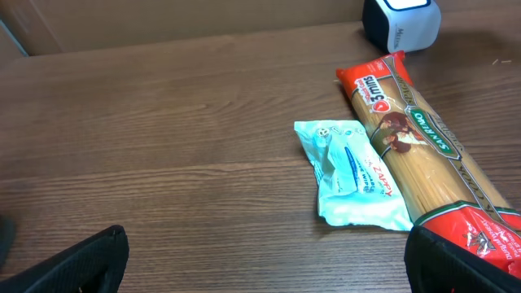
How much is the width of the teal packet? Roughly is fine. 7 centimeters
